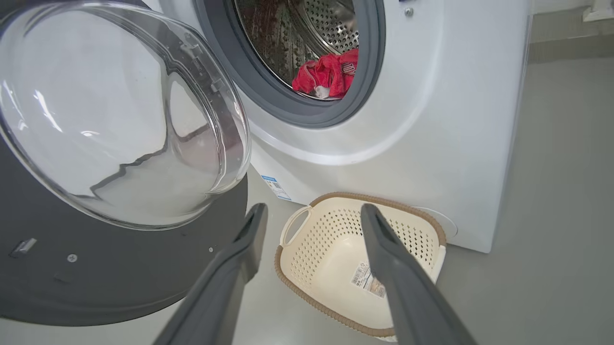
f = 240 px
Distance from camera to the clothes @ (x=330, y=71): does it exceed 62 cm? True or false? False
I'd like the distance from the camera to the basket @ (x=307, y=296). 41.4 cm
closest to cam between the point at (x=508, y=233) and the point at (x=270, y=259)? The point at (x=508, y=233)
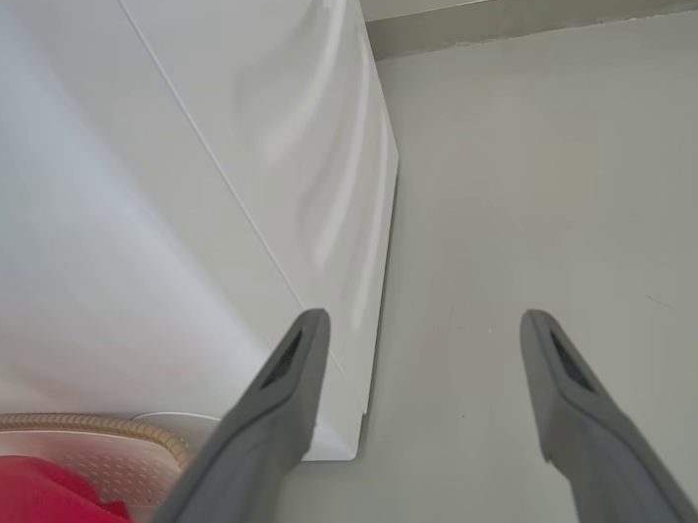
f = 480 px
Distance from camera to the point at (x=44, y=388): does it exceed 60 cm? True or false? False
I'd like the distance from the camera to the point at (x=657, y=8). 83.8 cm
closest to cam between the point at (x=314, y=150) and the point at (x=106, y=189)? The point at (x=106, y=189)
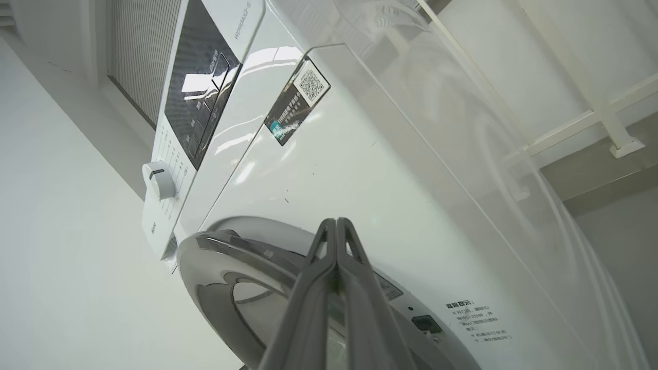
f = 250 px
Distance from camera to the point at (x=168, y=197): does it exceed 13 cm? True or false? True
